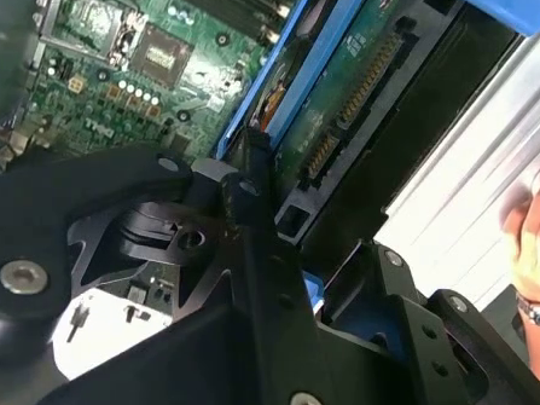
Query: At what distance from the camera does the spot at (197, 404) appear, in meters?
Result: About 0.065 m.
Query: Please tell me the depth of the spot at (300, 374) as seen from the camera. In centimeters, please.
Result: About 6.8 cm from the camera.
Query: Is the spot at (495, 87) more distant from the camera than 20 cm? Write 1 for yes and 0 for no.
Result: 1
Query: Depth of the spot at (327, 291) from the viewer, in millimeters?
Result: The camera is 128 mm from the spot at (327, 291).
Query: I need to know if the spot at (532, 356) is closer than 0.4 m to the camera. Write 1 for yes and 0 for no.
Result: 0
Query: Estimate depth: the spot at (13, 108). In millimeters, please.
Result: I'd estimate 406 mm.
